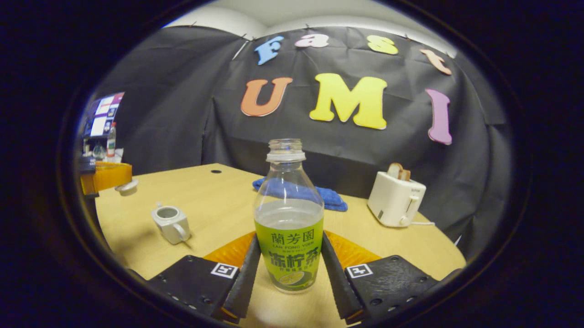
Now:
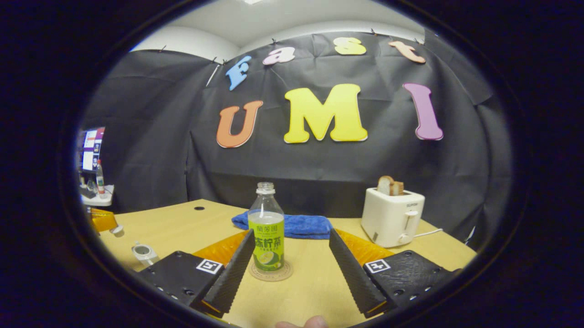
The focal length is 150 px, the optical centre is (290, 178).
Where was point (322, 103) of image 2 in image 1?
[350, 90]
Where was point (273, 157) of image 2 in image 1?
[297, 131]
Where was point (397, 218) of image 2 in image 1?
[401, 199]
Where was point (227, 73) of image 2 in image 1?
[256, 49]
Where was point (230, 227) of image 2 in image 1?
[248, 191]
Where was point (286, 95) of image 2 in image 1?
[317, 77]
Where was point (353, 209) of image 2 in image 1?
[362, 190]
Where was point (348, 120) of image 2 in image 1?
[372, 109]
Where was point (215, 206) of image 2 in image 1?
[232, 170]
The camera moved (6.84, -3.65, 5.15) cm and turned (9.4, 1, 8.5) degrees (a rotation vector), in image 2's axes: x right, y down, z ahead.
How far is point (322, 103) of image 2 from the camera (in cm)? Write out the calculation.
Same point in image 1: (350, 90)
Lens distortion: too large to triangulate
Estimated depth ≈ 60.3 cm
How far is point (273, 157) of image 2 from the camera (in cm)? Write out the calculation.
Same point in image 1: (297, 131)
Lens distortion: too large to triangulate
Estimated depth ≈ 69.5 cm
